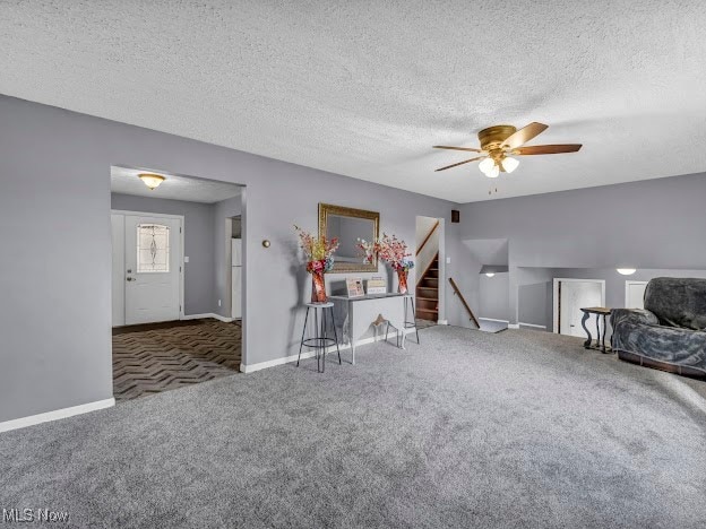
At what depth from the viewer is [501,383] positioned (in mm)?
3300

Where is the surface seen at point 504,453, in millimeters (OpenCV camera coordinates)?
(943, 1182, 2129)

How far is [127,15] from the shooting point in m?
1.56

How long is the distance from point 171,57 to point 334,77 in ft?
2.97

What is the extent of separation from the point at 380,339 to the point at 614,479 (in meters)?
3.29

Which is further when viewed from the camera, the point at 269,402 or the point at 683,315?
the point at 683,315

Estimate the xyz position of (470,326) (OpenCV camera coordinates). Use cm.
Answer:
(230, 121, 670)

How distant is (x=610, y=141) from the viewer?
10.3ft

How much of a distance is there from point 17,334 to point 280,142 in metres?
2.50

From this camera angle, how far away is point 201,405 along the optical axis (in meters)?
2.80

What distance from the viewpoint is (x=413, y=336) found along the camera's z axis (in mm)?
5248

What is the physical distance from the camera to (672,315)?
3952 millimetres

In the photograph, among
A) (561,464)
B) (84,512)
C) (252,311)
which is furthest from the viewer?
(252,311)

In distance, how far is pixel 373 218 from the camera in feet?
16.1

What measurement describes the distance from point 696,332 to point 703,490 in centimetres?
227

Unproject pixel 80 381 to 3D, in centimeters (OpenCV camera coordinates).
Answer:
(-210, 90, 264)

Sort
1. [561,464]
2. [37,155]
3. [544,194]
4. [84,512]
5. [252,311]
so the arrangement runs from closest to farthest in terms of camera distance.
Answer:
[84,512] < [561,464] < [37,155] < [252,311] < [544,194]

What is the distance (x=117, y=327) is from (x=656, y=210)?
8.32 meters

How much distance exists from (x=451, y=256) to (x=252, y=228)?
4.08m

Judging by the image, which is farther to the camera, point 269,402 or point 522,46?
point 269,402

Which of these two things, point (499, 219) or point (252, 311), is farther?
point (499, 219)

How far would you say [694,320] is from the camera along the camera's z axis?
3784mm

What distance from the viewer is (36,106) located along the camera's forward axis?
2465 mm
